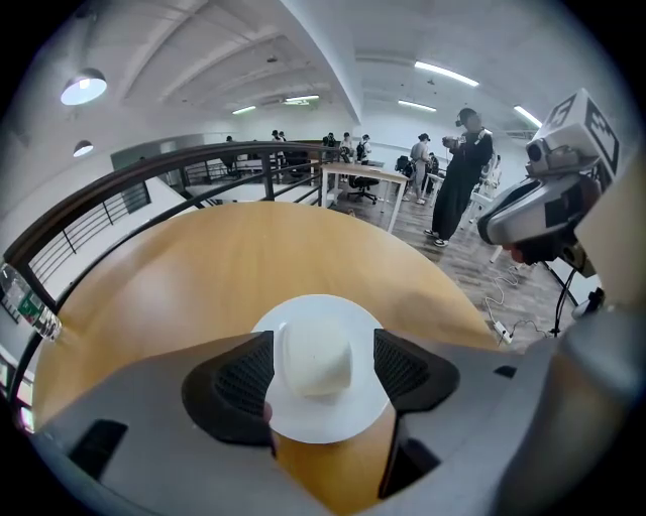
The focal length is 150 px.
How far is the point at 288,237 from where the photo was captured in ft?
1.038

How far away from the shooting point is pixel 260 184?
12.498ft

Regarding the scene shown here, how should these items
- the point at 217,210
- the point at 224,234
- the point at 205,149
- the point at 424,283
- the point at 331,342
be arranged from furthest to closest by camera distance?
the point at 205,149 → the point at 217,210 → the point at 224,234 → the point at 424,283 → the point at 331,342

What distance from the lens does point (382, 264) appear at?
0.857 feet

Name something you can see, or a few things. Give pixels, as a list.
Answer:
- white round plate [323, 426]

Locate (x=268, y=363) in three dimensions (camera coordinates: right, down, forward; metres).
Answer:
(-0.032, 0.062, 0.074)

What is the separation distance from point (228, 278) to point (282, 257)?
0.096 m

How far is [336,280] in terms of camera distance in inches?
8.89

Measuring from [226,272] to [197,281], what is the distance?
0.052 metres

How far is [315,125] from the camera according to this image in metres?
4.604

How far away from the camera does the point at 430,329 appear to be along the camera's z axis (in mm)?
164

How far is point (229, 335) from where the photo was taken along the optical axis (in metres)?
0.147

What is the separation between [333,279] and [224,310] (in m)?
0.159

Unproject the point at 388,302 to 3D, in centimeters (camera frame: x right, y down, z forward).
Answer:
(8.8, 6.5, 19.7)

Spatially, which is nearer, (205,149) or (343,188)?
(205,149)

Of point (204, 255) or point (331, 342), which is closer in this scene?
point (331, 342)

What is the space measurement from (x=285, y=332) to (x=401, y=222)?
277.3 cm

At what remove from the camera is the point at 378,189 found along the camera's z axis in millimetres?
3640
